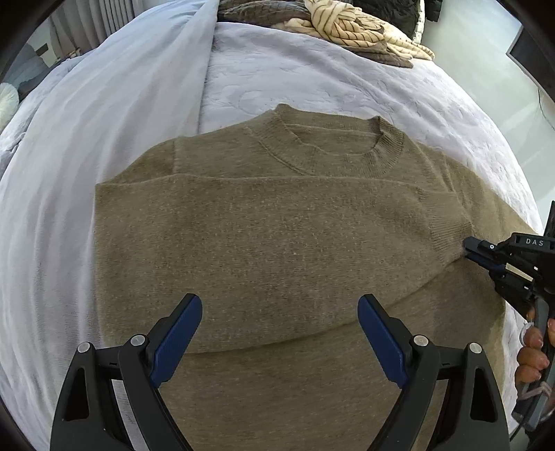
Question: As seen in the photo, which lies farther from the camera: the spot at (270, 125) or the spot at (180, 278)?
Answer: spot at (270, 125)

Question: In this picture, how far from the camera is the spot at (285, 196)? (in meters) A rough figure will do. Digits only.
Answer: 0.19

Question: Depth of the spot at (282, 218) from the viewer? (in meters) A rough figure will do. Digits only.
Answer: 0.18

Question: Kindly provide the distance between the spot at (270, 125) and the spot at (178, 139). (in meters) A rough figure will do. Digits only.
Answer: 0.10

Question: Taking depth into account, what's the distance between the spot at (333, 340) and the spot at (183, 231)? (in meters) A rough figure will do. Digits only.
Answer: 0.15

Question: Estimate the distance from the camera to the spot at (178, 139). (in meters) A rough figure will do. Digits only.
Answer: 0.20

